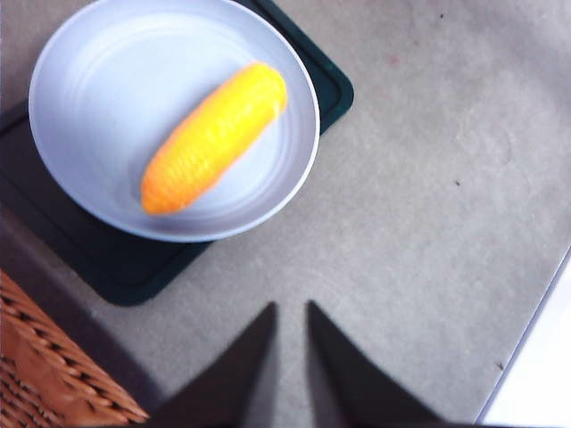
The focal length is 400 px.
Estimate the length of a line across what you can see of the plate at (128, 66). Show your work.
True size ≈ 20.1 cm
Opposite edges: (29, 120), (318, 120)
Size in pixels = 318 - 29 = 289 px
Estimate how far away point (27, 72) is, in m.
0.302
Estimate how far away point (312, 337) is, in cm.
9.9
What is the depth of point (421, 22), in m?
0.427
